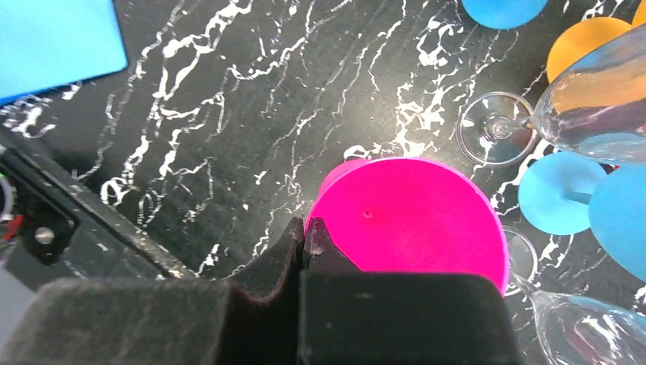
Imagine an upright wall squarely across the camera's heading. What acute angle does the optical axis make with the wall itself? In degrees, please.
11

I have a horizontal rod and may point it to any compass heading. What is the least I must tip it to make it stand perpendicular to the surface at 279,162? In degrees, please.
90

